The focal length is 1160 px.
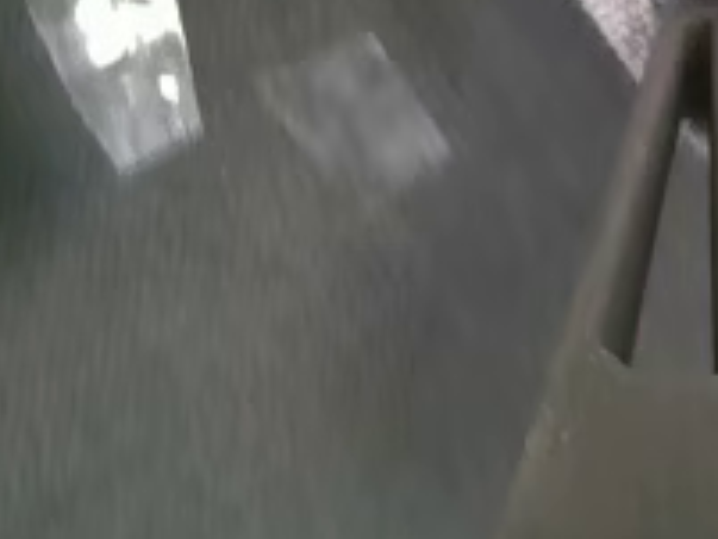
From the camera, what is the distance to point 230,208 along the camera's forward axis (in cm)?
18.7

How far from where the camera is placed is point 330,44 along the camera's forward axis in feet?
0.615

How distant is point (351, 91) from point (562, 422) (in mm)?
118

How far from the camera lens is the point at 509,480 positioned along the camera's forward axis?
20.3 cm

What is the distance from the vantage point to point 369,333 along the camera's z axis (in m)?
0.195

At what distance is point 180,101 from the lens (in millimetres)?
183

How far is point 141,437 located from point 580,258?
3.00 inches

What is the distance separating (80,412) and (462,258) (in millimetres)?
62

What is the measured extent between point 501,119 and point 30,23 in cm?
7.4

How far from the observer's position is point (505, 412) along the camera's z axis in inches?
7.95

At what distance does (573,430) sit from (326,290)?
4.54 inches

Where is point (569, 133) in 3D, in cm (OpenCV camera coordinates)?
(3.7, -2.3, 19.9)

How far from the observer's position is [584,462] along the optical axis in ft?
0.252

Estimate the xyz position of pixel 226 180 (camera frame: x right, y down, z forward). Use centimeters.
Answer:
(-1.9, -1.4, 18.6)

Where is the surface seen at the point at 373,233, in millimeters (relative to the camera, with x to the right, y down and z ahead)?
(3, -6, 193)

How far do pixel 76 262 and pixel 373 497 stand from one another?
6.0 cm

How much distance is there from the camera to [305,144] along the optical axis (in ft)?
0.619

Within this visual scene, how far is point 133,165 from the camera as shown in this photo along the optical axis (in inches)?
7.21
